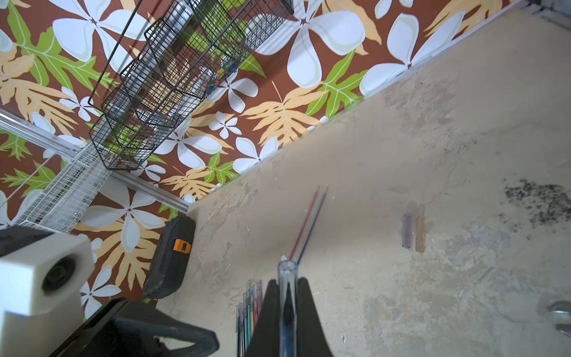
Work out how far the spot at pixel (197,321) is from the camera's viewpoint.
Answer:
Depth: 51.8cm.
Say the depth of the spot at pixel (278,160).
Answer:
About 62.6cm.
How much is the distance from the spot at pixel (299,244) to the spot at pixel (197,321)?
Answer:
It's about 34.6cm.
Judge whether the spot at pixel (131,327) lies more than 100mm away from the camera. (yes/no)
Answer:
yes
